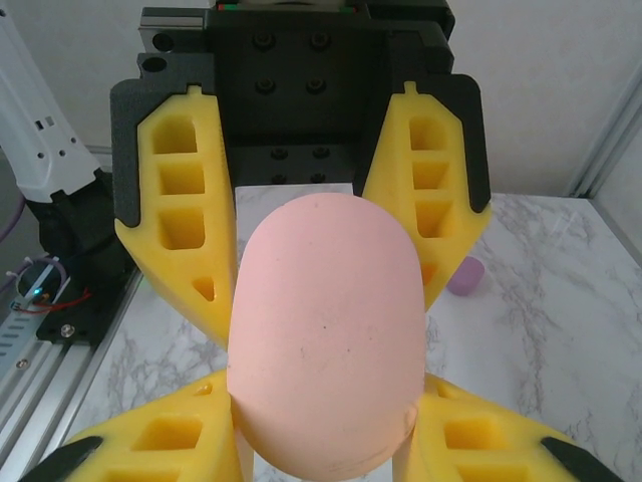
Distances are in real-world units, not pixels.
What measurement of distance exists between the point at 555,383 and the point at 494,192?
0.377m

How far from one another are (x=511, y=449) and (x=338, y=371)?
31 millimetres

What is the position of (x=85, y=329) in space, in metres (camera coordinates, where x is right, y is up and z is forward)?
(-0.264, -0.096, 0.440)

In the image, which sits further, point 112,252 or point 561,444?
point 112,252

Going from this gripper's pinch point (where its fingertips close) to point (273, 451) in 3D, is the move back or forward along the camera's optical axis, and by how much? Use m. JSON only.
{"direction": "back", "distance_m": 0.019}

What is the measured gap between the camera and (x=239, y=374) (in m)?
0.078

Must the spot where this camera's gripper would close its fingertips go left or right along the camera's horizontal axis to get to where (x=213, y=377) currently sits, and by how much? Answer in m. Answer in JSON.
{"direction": "left", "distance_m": 0.024}

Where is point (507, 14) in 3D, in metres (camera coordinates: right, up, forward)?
(0.267, 0.330, 0.564)

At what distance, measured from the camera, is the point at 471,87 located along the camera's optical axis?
115mm

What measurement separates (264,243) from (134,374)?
1.304 ft

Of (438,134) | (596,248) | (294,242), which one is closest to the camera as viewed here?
(294,242)

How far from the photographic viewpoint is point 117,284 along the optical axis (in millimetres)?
487

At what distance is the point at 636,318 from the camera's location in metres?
0.505

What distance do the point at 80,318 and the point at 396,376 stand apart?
1.556 ft

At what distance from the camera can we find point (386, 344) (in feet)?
0.257

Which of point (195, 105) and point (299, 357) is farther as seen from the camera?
point (195, 105)

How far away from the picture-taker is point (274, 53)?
0.400 feet

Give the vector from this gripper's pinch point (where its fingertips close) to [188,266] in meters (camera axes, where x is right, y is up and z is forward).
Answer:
(-0.032, 0.030, 0.001)

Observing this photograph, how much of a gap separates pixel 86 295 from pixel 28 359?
0.282 feet

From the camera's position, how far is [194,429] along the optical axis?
72mm

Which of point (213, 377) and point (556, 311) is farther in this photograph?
point (556, 311)

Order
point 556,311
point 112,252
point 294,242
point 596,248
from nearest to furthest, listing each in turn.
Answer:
1. point 294,242
2. point 112,252
3. point 556,311
4. point 596,248

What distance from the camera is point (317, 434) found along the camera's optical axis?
0.073 metres

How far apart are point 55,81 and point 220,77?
0.702 meters

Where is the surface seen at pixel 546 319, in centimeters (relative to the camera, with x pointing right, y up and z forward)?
(28.4, -9.6, 49.7)

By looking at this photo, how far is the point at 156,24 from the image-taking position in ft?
0.376

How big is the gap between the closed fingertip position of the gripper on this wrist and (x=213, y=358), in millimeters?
370
